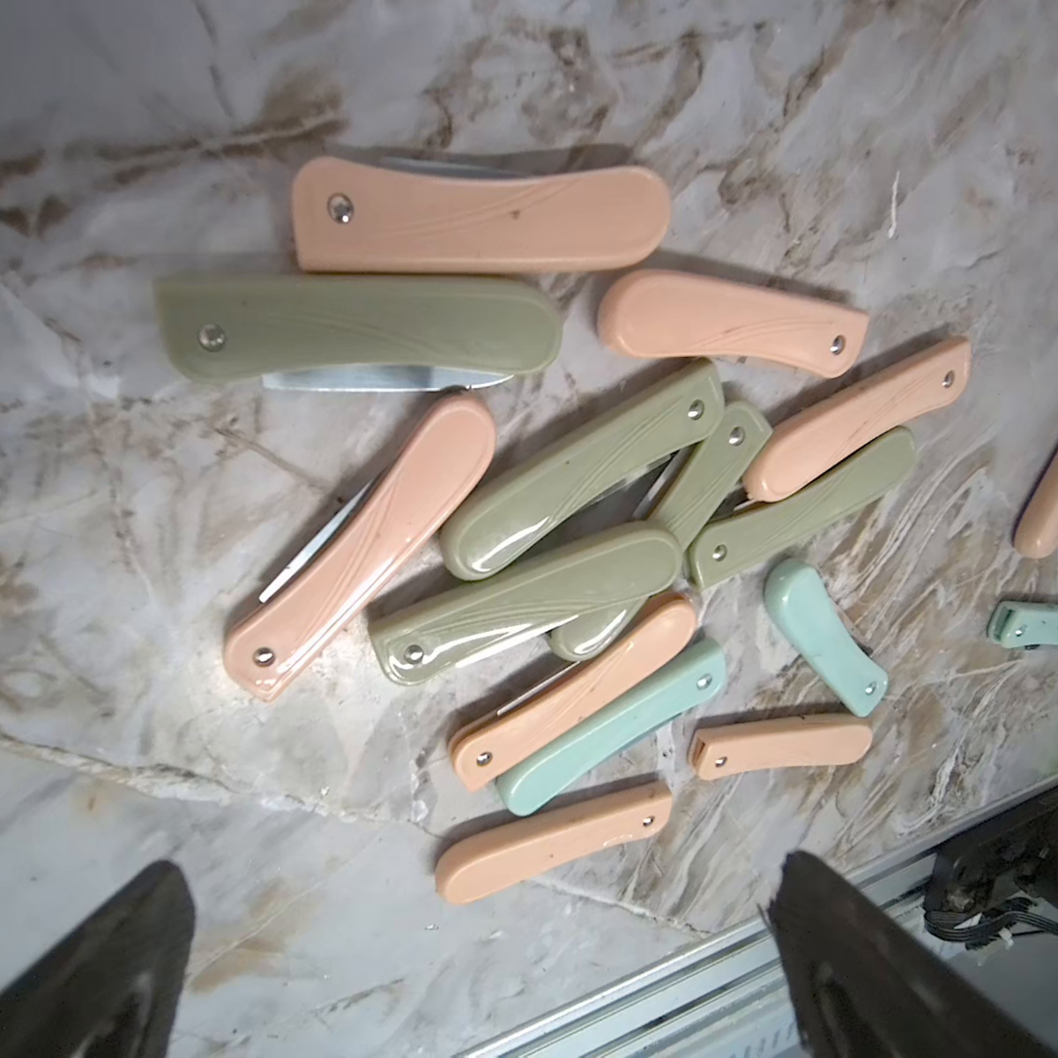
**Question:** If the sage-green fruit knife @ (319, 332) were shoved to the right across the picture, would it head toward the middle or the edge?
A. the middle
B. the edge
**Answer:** A

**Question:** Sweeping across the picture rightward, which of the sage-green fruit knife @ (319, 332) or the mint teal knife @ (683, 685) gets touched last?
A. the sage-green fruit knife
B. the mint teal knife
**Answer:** B

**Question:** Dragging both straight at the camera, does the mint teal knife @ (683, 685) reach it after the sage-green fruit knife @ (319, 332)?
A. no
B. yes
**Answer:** B

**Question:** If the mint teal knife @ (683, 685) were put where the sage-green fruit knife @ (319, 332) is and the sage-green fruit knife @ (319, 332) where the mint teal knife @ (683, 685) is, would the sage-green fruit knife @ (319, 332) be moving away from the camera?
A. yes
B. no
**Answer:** A

